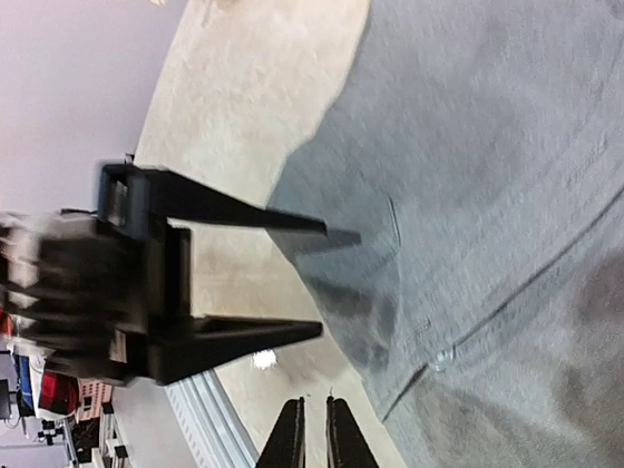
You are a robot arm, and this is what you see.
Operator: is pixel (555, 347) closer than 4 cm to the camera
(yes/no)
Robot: No
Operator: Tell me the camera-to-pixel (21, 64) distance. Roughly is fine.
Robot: Roughly 43 cm from the viewpoint.
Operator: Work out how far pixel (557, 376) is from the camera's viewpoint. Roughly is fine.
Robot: 10 cm, roughly.
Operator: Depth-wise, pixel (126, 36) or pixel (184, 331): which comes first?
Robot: The closer one is pixel (184, 331).
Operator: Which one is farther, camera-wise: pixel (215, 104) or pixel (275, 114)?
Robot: Pixel (215, 104) lies farther out.
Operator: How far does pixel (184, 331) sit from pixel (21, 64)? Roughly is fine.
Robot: approx 57 cm
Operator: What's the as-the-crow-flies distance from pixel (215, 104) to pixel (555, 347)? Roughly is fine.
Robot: That's roughly 37 cm.
